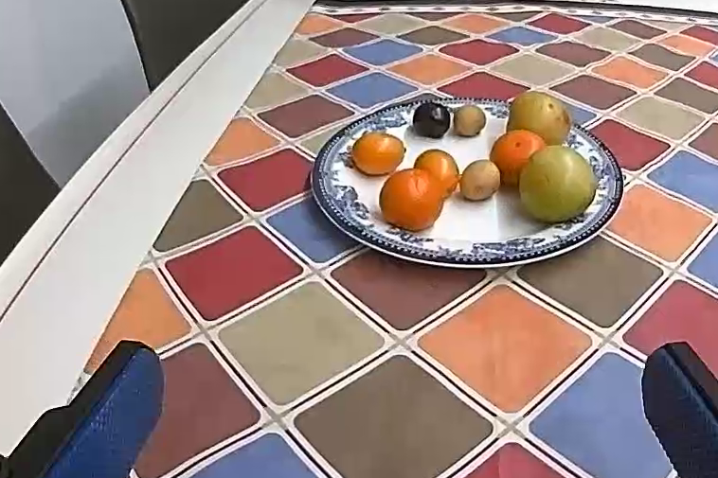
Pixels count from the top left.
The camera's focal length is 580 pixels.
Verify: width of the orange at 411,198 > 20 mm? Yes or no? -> Yes
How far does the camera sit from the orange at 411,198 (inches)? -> About 13.8 in
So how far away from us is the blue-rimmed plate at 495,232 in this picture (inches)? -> About 14.2 in
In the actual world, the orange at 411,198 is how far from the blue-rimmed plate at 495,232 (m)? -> About 0.058 m
